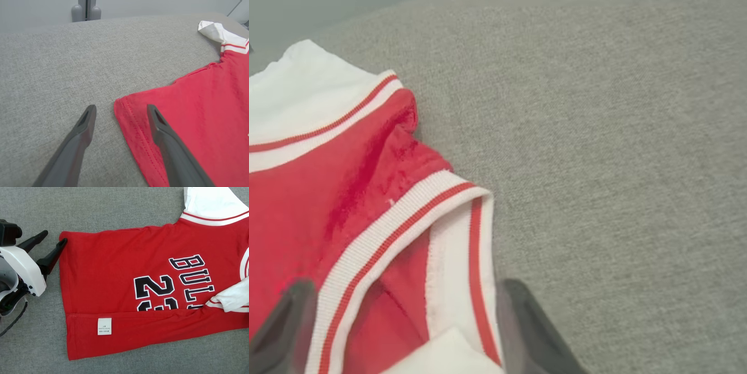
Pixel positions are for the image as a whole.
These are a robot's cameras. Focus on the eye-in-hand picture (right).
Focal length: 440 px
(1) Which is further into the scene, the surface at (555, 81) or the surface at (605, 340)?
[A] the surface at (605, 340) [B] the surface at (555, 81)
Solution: B
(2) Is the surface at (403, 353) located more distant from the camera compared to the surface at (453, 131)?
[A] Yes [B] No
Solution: B
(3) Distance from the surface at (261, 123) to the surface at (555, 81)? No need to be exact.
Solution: 5 inches.
